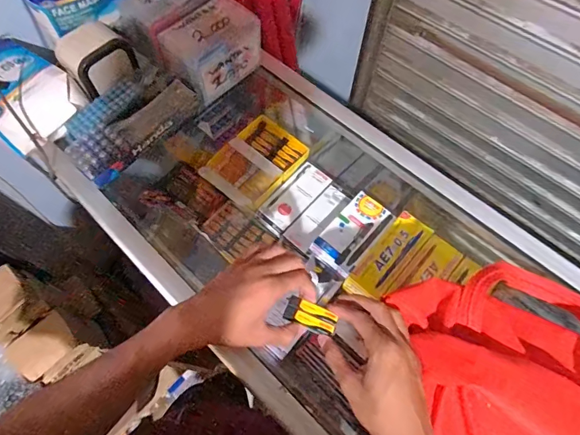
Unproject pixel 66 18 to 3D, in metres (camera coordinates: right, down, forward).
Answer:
(-0.314, -0.278, 0.518)

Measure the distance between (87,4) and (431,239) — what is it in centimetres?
61.8

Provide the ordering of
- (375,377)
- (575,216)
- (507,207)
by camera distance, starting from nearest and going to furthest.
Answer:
(375,377)
(575,216)
(507,207)

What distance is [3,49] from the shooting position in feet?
1.670

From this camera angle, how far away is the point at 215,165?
73.8 cm

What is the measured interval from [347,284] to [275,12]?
471 millimetres

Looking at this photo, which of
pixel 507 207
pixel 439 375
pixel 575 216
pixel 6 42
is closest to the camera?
pixel 439 375

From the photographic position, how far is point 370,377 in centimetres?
38.3

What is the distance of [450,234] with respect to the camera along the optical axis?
656 millimetres

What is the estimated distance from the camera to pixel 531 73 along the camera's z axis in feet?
2.329

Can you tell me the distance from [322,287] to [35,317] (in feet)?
1.613

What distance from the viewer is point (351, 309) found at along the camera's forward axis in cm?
44.3

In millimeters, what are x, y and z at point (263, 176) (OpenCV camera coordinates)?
(-53, -79, 742)

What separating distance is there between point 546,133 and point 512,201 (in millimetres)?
216

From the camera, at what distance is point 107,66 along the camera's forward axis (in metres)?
0.526

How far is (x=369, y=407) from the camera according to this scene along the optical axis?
1.231ft

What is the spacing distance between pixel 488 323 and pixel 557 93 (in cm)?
49.7

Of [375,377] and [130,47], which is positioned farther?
[130,47]

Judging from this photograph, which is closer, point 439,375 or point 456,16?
point 439,375

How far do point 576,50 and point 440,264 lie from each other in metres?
0.407

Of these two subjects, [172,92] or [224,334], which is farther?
[172,92]

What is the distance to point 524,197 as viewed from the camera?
0.932 metres

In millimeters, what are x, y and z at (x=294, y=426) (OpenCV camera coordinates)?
(3, 216, 417)
